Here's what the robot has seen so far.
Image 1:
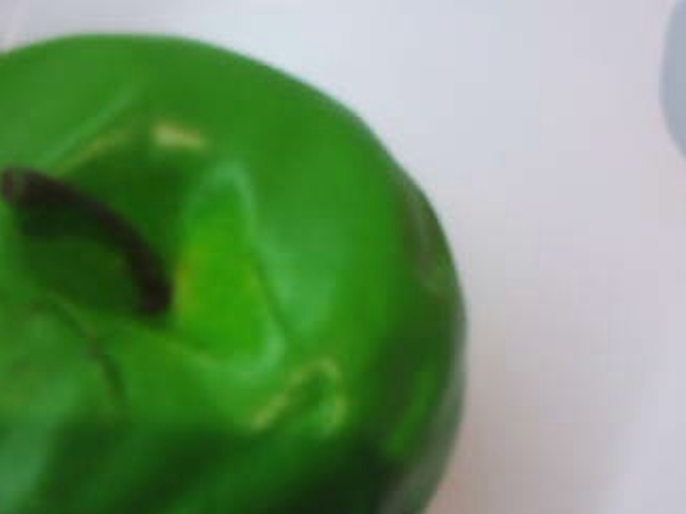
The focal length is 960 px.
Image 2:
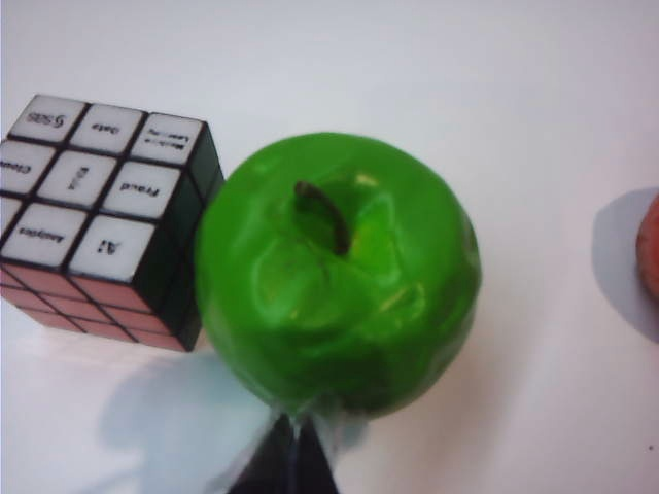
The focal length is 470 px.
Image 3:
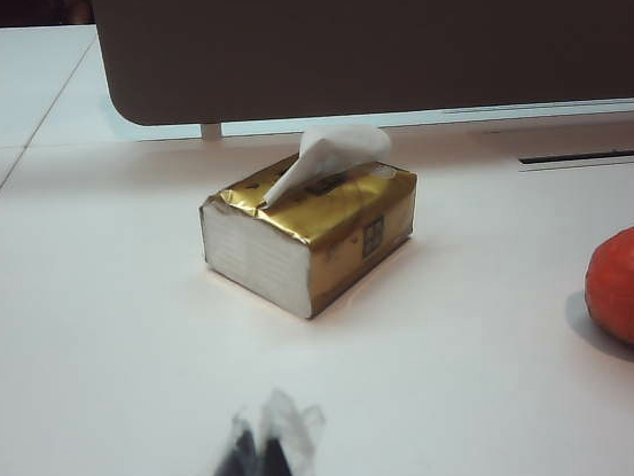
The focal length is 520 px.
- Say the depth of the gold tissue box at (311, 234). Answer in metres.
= 0.316
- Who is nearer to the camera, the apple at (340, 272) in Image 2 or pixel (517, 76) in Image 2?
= apple at (340, 272) in Image 2
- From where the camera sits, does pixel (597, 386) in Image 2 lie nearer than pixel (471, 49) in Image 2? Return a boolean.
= true
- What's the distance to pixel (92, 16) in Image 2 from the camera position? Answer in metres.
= 0.253
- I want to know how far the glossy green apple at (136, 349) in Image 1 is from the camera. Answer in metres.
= 0.098
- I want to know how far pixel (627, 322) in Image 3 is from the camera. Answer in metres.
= 0.299
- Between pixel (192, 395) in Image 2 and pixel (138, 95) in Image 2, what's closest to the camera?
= pixel (192, 395) in Image 2
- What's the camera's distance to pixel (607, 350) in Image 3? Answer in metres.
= 0.319
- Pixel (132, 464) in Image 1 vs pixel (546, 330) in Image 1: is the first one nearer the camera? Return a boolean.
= true
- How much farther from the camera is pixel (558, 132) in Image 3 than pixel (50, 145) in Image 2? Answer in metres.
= 0.502
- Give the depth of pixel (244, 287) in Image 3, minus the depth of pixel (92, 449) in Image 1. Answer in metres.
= 0.271
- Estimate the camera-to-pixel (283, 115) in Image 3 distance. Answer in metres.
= 0.597
